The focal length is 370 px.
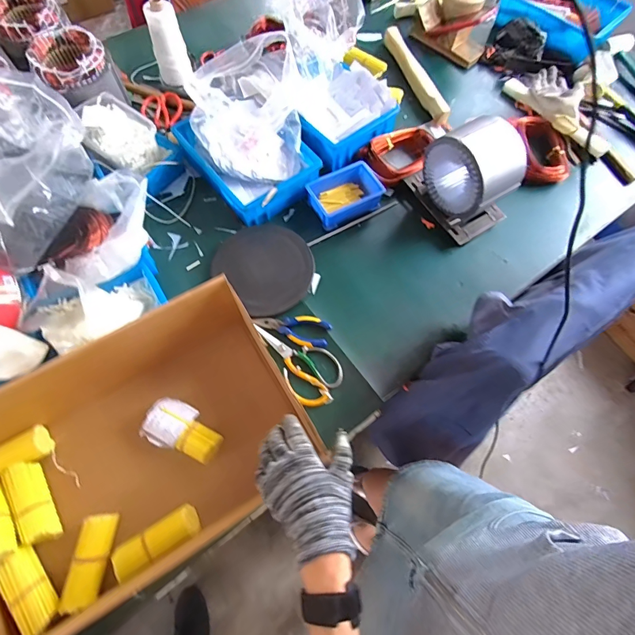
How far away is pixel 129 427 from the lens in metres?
0.641

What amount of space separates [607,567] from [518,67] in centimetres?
117.1

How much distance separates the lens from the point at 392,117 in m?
0.839

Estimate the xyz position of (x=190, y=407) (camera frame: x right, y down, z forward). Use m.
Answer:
(-0.212, 0.150, 0.622)

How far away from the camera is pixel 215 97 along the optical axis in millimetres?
759

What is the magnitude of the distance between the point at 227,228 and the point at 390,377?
0.451m

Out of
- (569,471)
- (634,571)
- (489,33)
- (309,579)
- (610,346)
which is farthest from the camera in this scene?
(610,346)

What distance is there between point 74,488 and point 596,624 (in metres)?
0.680

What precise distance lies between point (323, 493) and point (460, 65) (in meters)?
1.105

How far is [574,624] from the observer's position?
211mm

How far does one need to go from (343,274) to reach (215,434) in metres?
0.382

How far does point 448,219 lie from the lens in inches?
30.40

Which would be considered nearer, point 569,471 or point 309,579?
point 309,579

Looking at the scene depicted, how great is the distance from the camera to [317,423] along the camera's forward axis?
64.7cm

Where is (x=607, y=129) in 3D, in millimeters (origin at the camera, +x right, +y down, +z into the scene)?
(760, -494, 979)

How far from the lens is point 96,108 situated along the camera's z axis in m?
0.742

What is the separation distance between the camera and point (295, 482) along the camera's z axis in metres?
0.408

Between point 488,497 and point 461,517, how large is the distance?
0.163 ft

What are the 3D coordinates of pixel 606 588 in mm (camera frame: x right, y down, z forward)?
(162, 152, 209)

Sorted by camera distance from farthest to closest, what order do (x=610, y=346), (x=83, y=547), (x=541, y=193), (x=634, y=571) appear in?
(x=610, y=346), (x=541, y=193), (x=83, y=547), (x=634, y=571)

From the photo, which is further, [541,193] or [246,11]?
[246,11]

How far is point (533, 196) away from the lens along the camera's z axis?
2.996ft

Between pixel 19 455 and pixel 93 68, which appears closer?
pixel 19 455
